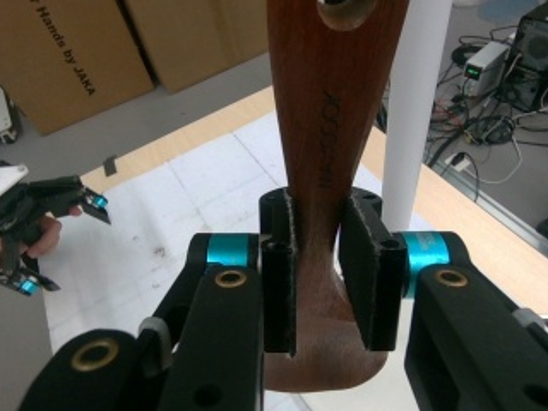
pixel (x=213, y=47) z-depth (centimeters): 189
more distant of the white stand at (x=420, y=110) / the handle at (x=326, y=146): white stand
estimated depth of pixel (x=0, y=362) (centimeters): 118
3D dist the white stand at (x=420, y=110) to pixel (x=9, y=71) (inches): 76
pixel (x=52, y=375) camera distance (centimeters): 5
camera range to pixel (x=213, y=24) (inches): 72
